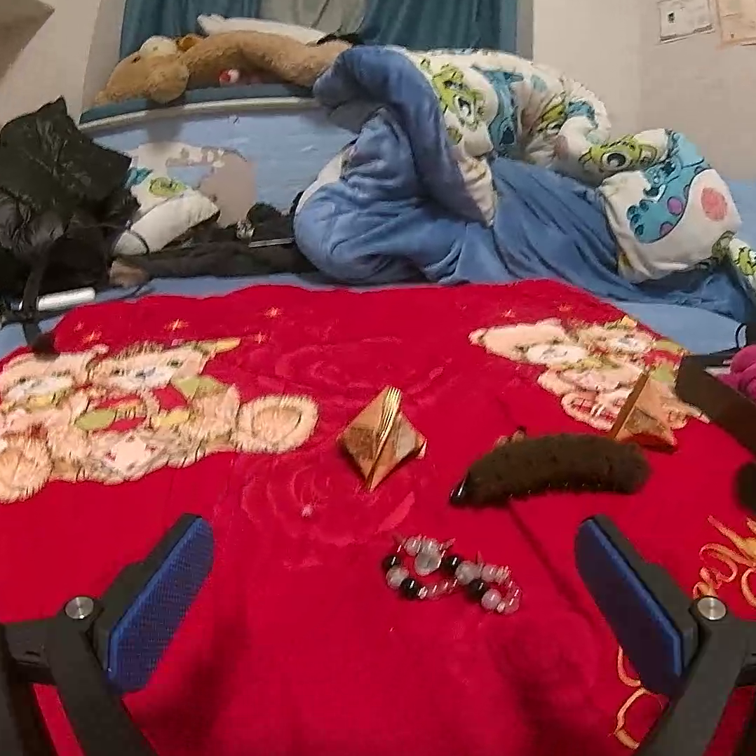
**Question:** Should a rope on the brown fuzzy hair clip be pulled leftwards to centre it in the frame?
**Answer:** Yes.

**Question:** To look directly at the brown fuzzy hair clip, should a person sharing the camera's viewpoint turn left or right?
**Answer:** Right.

